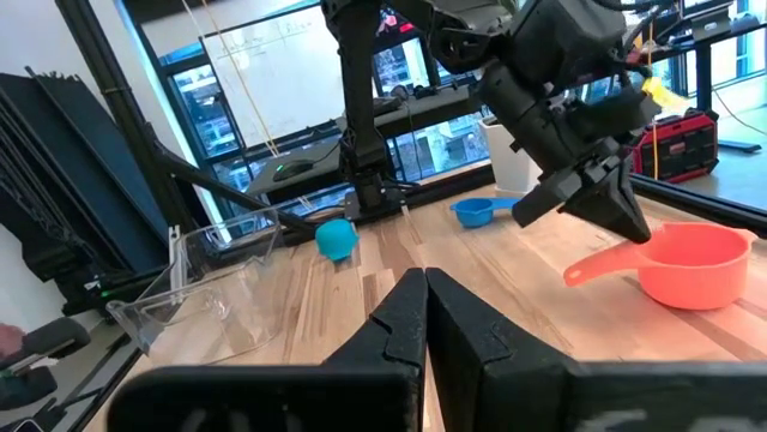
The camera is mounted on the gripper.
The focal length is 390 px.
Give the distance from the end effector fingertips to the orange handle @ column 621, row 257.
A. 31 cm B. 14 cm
A
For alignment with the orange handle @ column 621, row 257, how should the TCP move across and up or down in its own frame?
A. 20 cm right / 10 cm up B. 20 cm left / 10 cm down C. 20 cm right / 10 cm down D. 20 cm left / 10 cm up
C
